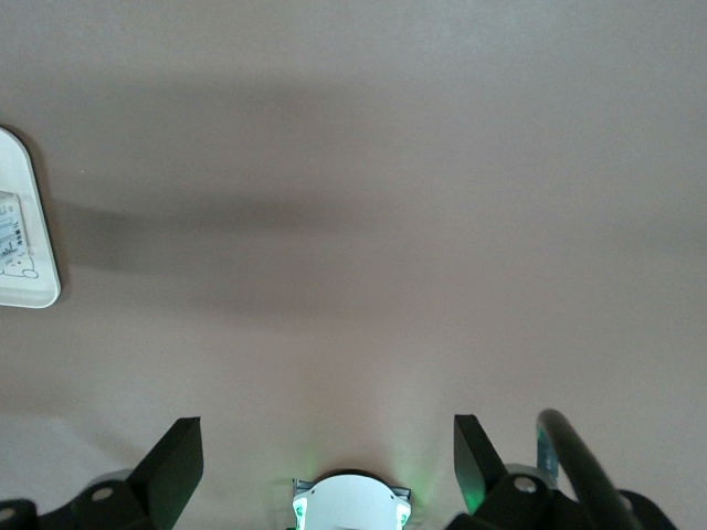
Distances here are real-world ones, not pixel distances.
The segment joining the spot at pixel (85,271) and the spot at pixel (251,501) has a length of 45.8 centimeters.
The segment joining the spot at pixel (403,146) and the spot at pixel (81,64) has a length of 32.3 centimeters.
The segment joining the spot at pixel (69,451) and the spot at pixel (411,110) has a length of 71.8 centimeters.
